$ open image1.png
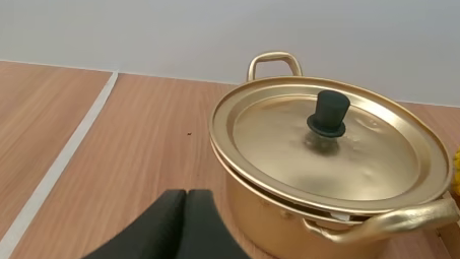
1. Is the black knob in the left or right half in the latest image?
Right
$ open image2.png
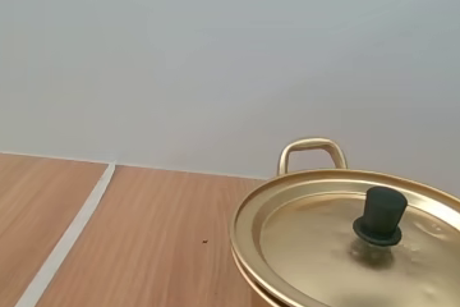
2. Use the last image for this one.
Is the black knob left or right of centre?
Right
